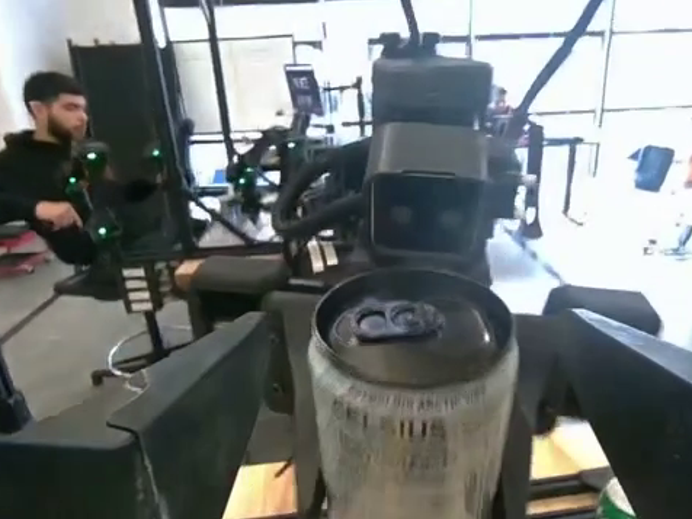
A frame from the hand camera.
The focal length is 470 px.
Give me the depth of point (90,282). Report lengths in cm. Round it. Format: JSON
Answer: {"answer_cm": 189}
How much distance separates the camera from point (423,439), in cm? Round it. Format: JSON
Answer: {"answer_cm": 11}
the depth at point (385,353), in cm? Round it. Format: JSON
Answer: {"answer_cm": 11}
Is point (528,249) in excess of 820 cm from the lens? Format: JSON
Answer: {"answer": false}
